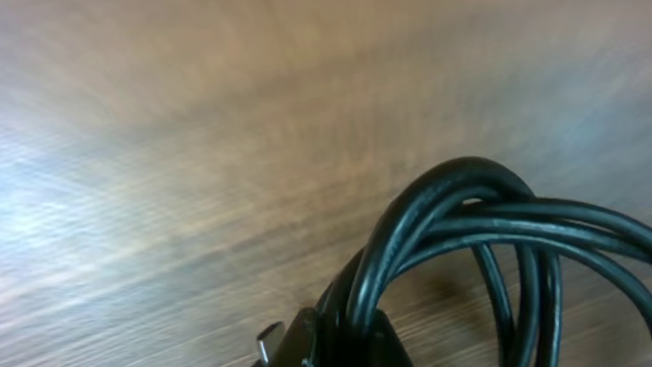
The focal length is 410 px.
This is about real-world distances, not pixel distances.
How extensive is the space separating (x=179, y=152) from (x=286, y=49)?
61 mm

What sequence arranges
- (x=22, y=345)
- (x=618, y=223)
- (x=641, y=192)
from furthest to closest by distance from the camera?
(x=641, y=192), (x=22, y=345), (x=618, y=223)

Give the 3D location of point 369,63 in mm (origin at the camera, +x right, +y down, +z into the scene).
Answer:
(19, -51, 172)

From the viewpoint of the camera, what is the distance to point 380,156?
173 mm

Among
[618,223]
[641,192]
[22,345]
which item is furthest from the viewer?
[641,192]

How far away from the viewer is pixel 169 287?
0.168m

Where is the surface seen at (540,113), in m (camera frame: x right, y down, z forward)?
(0.097, -0.031, 0.179)

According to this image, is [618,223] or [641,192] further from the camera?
[641,192]

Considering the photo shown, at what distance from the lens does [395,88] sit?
0.568 feet

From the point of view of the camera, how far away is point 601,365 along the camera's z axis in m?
0.185

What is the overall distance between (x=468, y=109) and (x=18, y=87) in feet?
0.597

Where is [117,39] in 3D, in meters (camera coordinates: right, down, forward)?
(-0.082, -0.057, 0.164)

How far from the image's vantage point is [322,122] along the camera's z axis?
171 mm

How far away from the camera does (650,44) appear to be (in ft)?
0.598

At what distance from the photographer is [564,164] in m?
0.181

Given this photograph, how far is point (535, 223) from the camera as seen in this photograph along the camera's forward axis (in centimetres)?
10.6

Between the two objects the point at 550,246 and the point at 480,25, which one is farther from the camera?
the point at 480,25

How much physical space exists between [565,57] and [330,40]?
107 millimetres

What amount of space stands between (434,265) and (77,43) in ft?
0.562

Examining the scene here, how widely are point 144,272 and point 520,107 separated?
17.5 cm

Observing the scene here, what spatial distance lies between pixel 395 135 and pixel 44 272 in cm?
15.2

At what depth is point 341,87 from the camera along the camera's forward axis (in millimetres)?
171

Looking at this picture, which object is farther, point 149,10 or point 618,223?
point 149,10
